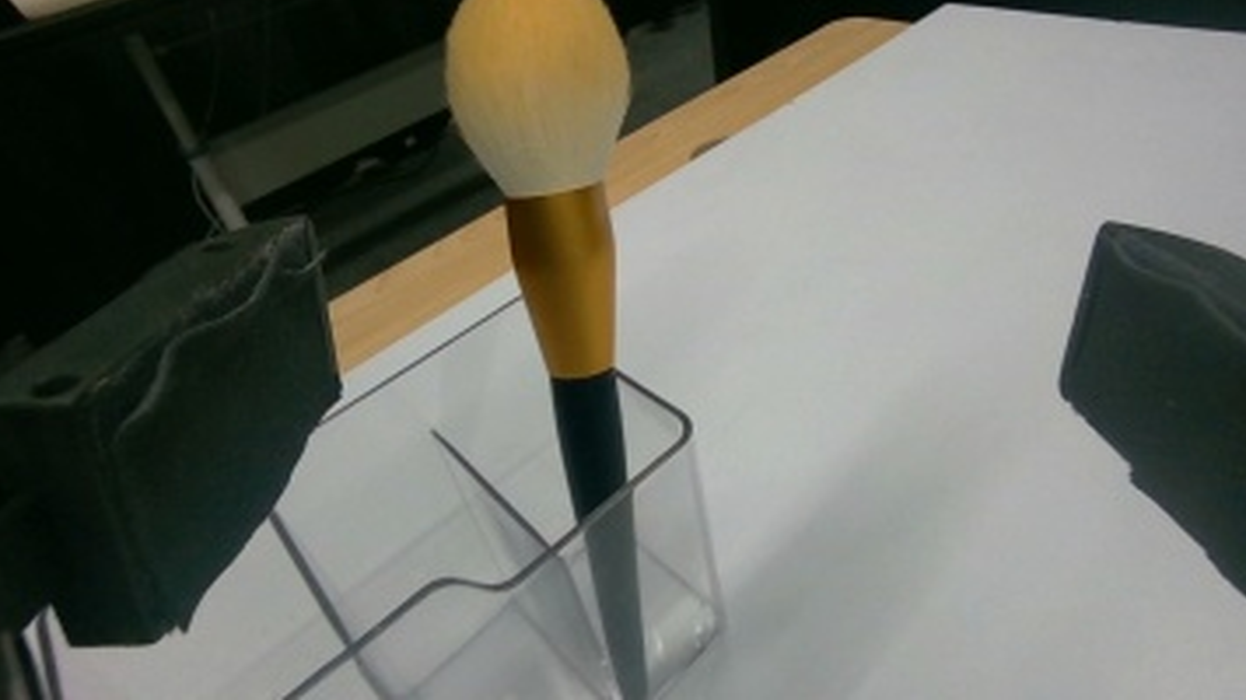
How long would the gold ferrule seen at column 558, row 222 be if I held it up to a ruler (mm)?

I make the gold ferrule seen at column 558, row 222 about 44 millimeters.

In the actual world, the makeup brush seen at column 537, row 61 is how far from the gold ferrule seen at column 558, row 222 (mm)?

I get 35 millimeters.

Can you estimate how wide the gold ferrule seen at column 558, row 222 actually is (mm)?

Maybe 21 millimeters.

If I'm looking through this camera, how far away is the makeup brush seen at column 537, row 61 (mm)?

Roughly 158 millimeters from the viewpoint.

